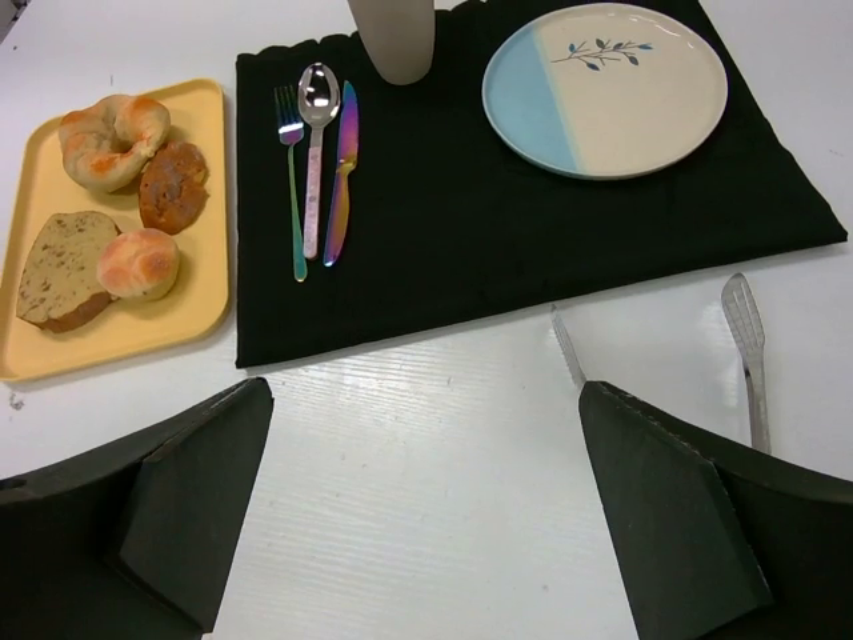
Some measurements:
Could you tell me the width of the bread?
Roughly 6.3 cm
